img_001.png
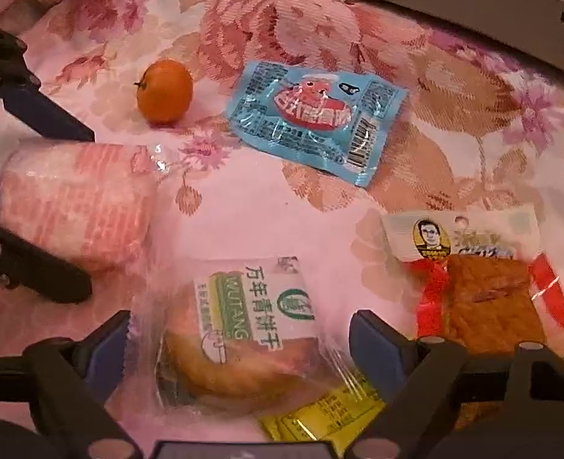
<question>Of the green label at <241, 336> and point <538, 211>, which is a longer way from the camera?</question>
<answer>The more distant is point <538, 211>.</answer>
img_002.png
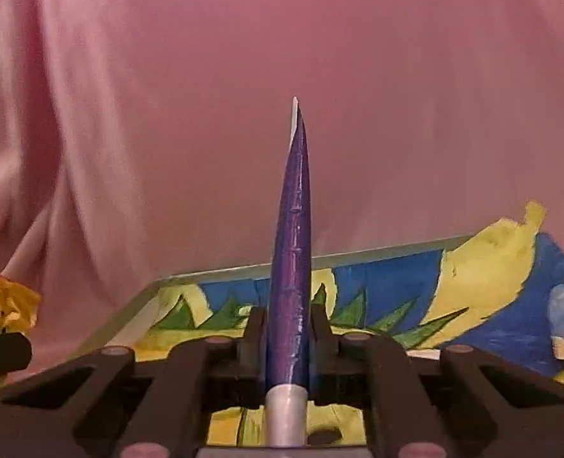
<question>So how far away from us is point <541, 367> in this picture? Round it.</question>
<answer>It's 0.23 m away.</answer>
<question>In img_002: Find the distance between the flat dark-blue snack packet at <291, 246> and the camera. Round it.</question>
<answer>The camera is 0.13 m from the flat dark-blue snack packet at <291, 246>.</answer>
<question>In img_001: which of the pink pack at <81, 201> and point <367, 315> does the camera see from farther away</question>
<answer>The pink pack at <81, 201> sits farther back.</answer>
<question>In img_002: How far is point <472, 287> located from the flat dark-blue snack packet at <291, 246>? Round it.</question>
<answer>Approximately 0.26 m.</answer>
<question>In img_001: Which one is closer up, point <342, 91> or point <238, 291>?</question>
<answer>Point <238, 291> is closer.</answer>
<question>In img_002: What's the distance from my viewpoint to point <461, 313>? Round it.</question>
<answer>Estimated at 0.32 m.</answer>
